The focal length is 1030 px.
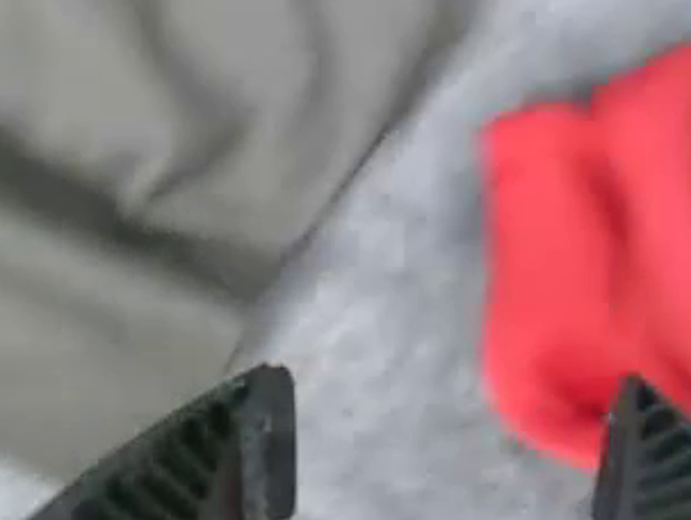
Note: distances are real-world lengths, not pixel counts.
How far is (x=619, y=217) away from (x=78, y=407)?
0.11m

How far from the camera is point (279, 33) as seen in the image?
18.7 cm

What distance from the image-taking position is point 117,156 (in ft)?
0.63

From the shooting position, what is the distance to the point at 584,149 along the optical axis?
16.5 centimetres

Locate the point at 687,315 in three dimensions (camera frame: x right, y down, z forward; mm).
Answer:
(53, 9, 159)

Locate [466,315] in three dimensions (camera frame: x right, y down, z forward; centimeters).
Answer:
(2.4, 1.1, 20.5)

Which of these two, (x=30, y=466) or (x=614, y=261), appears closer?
(x=614, y=261)

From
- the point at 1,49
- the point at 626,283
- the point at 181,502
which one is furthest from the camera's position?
the point at 1,49

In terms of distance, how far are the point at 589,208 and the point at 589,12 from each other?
47 mm

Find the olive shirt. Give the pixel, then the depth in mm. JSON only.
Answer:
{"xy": [35, 28], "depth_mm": 183}

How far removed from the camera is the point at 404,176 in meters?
0.20

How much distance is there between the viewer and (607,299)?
0.17 metres

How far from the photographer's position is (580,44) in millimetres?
192

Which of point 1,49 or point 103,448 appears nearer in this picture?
point 1,49

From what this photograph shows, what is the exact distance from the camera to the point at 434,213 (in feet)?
0.65

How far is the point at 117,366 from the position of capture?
0.666 ft

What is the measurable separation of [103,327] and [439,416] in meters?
0.07

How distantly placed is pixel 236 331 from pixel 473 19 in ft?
0.25
